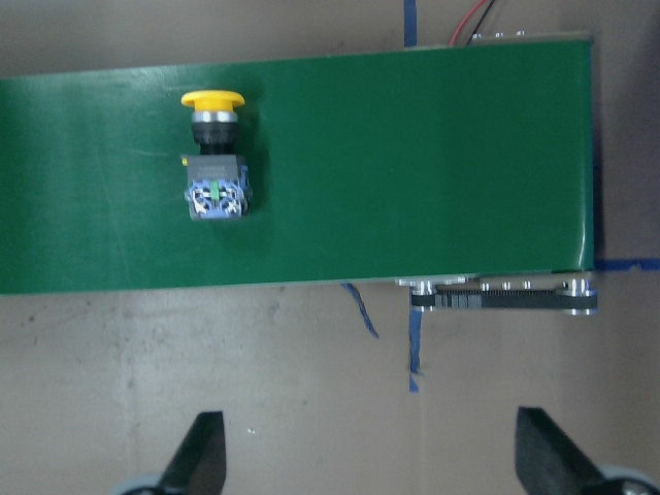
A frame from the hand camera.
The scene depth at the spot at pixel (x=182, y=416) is 0.415 meters.
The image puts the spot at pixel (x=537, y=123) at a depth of 0.318 meters.
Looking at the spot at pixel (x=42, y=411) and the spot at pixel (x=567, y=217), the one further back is the spot at pixel (x=42, y=411).
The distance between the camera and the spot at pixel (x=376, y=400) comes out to 0.407 meters.
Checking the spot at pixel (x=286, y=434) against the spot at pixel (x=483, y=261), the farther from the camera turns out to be the spot at pixel (x=286, y=434).
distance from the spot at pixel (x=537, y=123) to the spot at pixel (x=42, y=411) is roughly 0.467 meters
